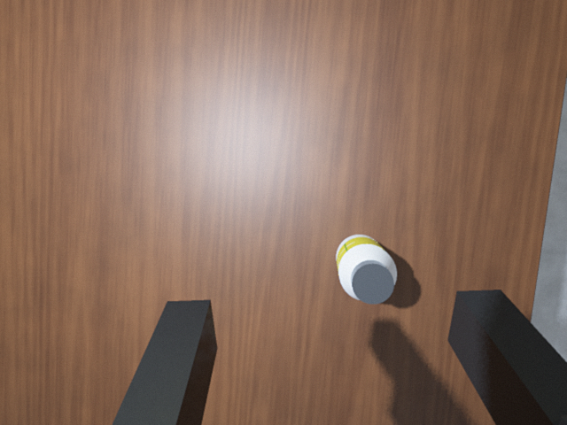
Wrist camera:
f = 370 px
In this image, the depth of the bottle @ x=366, y=269 is roughly 0.266 meters.
Pixel x=439, y=403 is at a depth of 0.363 meters.
The camera sees pixel x=456, y=418 at a depth of 0.362 meters.
Pixel x=248, y=272 has a depth from the camera of 0.371 meters.
The distance separating the bottle @ x=366, y=269 and pixel x=439, y=403 is roughly 0.199 meters.
